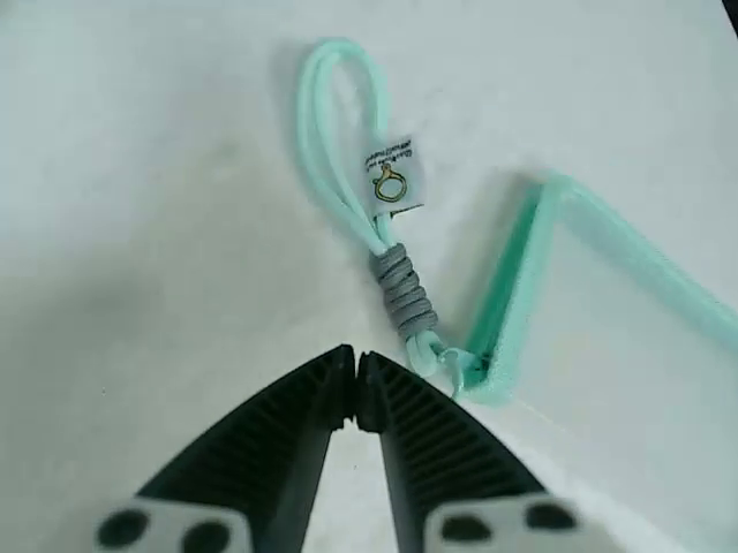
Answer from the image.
gripper opening for the white tag: 21 millimeters
the white tag distance from lens: 195 millimeters
